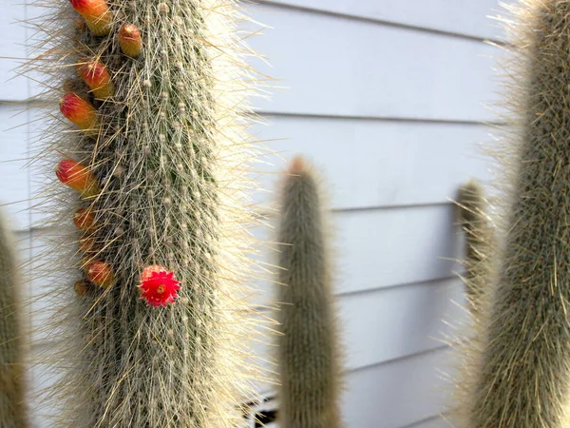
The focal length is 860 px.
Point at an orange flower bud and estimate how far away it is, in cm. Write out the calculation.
Pixel: (77, 177)
Edge pixels: (58, 164), (98, 192)
Size in pixels = √((98 − 58)² + (192 − 164)²) = 49 px
Actual size ≈ 2.4 cm
Depth = focal length × actual size / size in pixels = 860 × 2.4 / 49 = 42.1 cm
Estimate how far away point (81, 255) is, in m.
0.44
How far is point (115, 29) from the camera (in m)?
0.42
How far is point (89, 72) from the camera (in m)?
0.41
